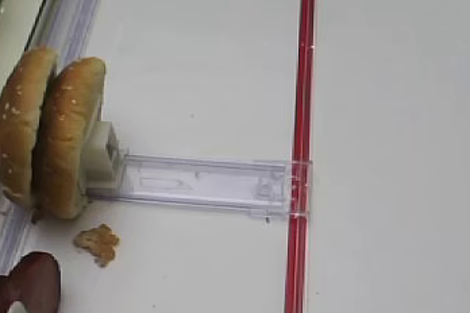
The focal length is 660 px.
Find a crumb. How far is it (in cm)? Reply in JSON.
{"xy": [99, 243], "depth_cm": 36.8}
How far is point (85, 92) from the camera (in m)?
0.34
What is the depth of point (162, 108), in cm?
42.8
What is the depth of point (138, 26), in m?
0.47
